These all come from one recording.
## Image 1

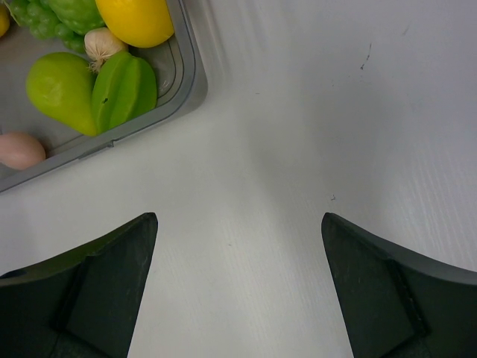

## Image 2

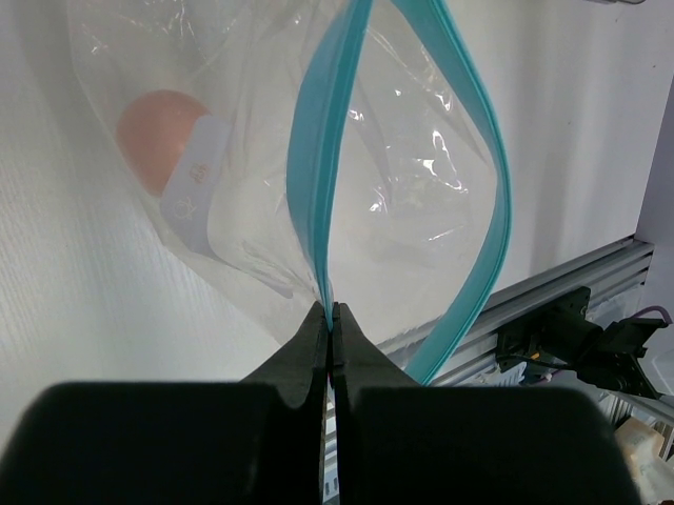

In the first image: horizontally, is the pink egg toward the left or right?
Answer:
left
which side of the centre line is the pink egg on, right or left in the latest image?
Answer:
left
